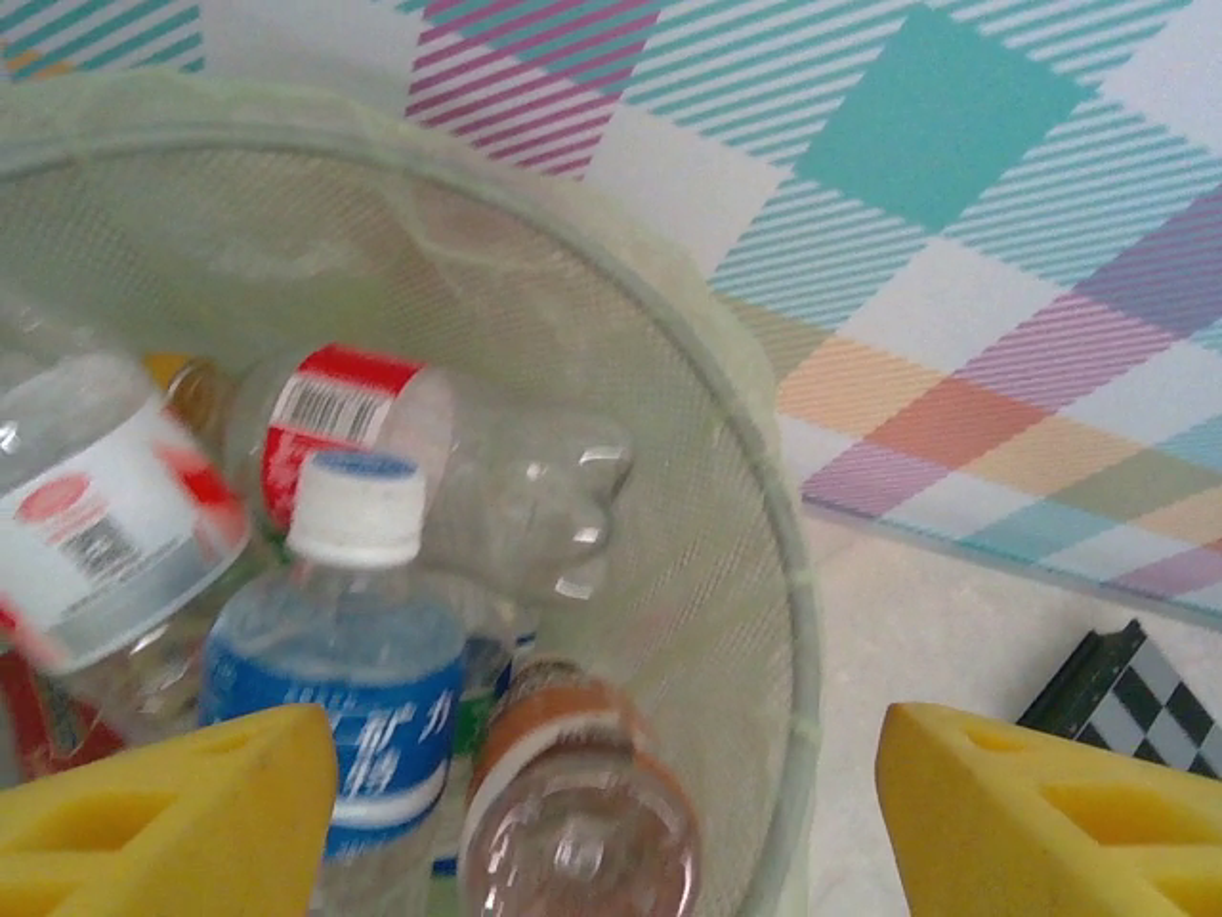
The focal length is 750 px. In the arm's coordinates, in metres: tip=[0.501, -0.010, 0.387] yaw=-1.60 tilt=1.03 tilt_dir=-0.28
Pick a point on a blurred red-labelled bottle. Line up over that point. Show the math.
Blurred red-labelled bottle: pixel (96, 516)
Going straight down, the gripper lands at: (429, 819)
Gap right in the image: about -0.086 m
Gap up in the image: about 0.059 m
Image right, in the arm's axes = (cos(yaw), sin(yaw)) = (cos(-1.60), sin(-1.60)) = (-0.029, -1.000)
Image up, in the arm's axes = (-sin(yaw), cos(yaw)) = (1.000, -0.029)
Move = gap right * image right + gap up * image up = -0.086 * (-0.029, -1.000) + 0.059 * (1.000, -0.029) = (0.061, 0.084) m
Target = tip + move = (0.501, -0.010) + (0.061, 0.084) = (0.562, 0.074) m
Distance to move = sqrt(0.061^2 + 0.084^2) = 0.104 m
Lined up to begin with (within 0.02 m)? 0.104 >= 0.02, so no
